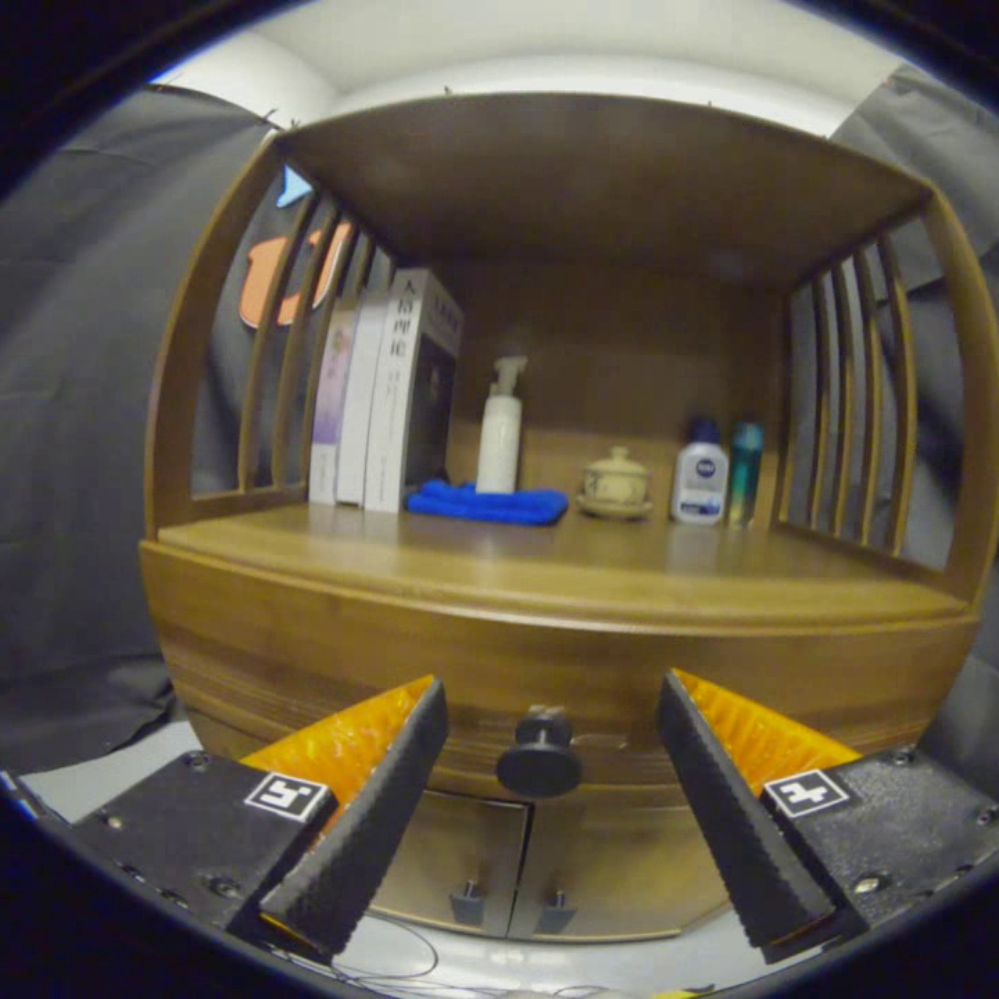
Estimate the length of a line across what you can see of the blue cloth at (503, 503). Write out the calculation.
Real size ≈ 15.8 cm
Opposite edges: (411, 496), (565, 509)
Size in pixels = √((565 - 411)² + (509 - 496)²) = 155 px
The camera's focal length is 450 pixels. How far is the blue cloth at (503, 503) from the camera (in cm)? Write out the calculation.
Depth = focal length · real size / size in pixels = 450 · 15.8 / 155 = 45.9 cm
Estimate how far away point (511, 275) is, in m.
0.55
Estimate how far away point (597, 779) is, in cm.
20.0
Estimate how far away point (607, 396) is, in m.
0.59
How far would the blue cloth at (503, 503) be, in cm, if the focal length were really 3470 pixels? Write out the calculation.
Depth = focal length · real size / size in pixels = 3470 · 15.8 / 155 = 353.7 cm
